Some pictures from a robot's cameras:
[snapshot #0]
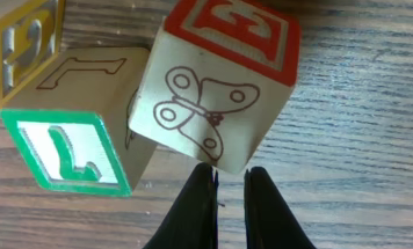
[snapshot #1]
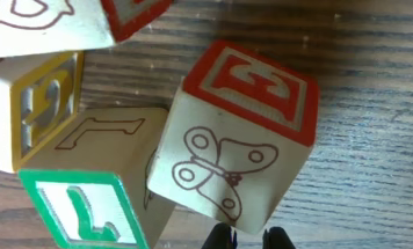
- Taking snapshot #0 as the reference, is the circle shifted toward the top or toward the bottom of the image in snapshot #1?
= toward the bottom
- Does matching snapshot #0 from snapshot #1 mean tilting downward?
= yes
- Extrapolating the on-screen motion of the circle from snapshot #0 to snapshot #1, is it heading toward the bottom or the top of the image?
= the bottom
